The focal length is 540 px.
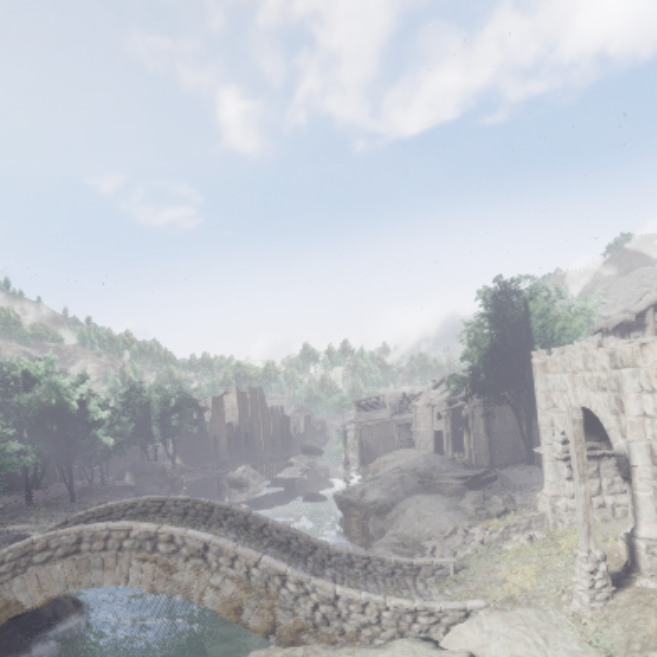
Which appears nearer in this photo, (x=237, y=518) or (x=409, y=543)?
(x=237, y=518)

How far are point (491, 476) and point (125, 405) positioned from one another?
47039 mm

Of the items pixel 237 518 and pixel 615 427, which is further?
pixel 237 518

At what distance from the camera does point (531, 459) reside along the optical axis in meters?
36.5

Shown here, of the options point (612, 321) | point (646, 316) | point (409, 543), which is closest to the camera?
point (409, 543)

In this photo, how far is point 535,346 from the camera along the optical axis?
36.3 meters

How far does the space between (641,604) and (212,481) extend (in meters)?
62.3

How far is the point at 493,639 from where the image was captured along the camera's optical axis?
12365mm

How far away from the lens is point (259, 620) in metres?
13.9

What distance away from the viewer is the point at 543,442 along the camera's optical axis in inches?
767

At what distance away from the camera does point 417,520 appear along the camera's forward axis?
2593 cm

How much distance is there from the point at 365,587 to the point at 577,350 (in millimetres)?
10118

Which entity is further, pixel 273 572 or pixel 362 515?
pixel 362 515

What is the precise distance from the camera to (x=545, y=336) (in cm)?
3567

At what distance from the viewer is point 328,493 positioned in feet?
178

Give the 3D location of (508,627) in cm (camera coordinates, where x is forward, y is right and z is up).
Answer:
(1269, 439, -736)

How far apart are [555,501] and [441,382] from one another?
1744 inches

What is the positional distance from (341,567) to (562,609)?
7062mm

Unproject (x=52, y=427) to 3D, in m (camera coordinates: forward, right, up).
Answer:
(44.38, -23.06, -8.48)

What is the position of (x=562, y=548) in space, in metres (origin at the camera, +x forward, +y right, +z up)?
(16.73, 7.44, -7.08)

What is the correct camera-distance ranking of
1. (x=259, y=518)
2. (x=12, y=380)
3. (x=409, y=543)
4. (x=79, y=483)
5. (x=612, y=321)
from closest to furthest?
(x=259, y=518), (x=409, y=543), (x=612, y=321), (x=12, y=380), (x=79, y=483)

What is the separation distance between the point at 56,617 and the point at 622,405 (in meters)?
19.2

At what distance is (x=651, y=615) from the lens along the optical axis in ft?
37.3
